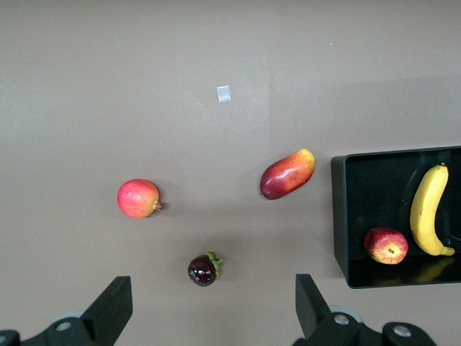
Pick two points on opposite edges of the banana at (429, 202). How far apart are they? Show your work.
Physical size ~ 17.0 cm
Endpoints: (427, 171), (433, 255)
Apparent size = sqrt((433 - 427)**2 + (255 - 171)**2) = 84 px
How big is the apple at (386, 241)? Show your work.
Physical size ~ 6.8 cm
Endpoints: (386, 227), (386, 263)
Apparent size = 263 - 227 = 36 px
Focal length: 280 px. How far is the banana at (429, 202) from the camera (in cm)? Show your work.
Distance from the camera = focal length * physical size / apparent size = 280 * 17.0 / 84 = 56.7 cm
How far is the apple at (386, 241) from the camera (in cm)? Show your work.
Distance from the camera = focal length * physical size / apparent size = 280 * 6.8 / 36 = 52.9 cm
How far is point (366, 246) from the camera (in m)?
0.555
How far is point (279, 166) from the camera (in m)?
0.519
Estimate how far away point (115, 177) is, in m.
0.587
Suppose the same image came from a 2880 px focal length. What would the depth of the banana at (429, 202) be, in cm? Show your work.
Distance from the camera = focal length * physical size / apparent size = 2880 * 17.0 / 84 = 582.9 cm
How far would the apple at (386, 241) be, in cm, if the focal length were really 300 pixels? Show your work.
Distance from the camera = focal length * physical size / apparent size = 300 * 6.8 / 36 = 56.7 cm
